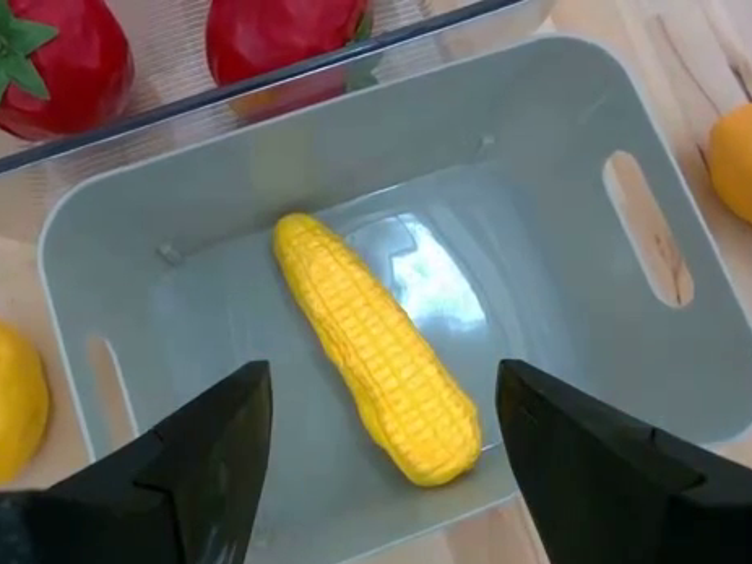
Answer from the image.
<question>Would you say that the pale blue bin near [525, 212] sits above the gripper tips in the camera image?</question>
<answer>yes</answer>
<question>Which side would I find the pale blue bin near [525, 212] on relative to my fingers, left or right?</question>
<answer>right</answer>
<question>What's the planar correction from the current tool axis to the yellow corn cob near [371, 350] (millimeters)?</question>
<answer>3 to the right, 31 down</answer>
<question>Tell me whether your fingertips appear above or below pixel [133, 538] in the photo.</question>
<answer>above</answer>
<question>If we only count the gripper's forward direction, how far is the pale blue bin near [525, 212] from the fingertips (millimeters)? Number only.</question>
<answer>141</answer>
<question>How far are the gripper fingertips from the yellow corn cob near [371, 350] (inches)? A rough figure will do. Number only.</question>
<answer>3</answer>
